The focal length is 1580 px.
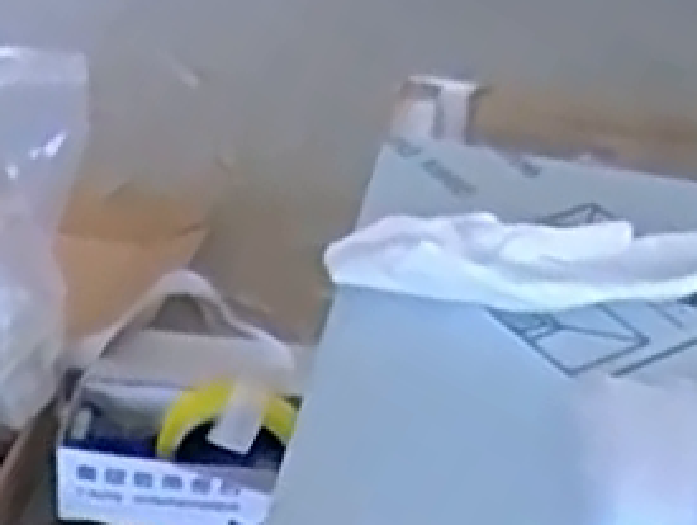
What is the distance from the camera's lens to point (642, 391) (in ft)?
1.799

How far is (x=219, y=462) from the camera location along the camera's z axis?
103.0 cm

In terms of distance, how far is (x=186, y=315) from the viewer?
126.6 centimetres

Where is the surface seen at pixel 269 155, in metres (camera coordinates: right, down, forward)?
(-0.080, -0.108, 1.599)

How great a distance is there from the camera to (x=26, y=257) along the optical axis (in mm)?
1048

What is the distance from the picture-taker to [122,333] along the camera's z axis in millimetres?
1188

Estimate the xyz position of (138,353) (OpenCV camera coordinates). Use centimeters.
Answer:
(-15.5, 6.7, 116.5)

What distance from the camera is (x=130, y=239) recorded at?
54.99 inches

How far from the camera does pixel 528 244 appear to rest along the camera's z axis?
59.0cm

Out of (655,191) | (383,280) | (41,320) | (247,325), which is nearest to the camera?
(383,280)

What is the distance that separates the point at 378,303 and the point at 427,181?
0.373 ft

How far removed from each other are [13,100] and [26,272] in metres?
0.140

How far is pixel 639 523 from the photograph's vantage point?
0.502 m

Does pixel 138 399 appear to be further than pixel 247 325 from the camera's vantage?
No

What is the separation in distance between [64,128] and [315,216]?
0.512 m

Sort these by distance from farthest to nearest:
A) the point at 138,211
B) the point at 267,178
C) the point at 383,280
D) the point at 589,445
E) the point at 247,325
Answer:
the point at 267,178, the point at 138,211, the point at 247,325, the point at 383,280, the point at 589,445

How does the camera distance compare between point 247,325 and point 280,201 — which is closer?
point 247,325

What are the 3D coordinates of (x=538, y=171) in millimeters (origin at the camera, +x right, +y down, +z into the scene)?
(83, -40, 686)

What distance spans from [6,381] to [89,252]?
0.341 m

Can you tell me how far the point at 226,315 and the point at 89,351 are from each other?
0.397 feet

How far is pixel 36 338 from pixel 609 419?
2.008 ft

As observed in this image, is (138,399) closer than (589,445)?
No

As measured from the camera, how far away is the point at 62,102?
95.6 centimetres
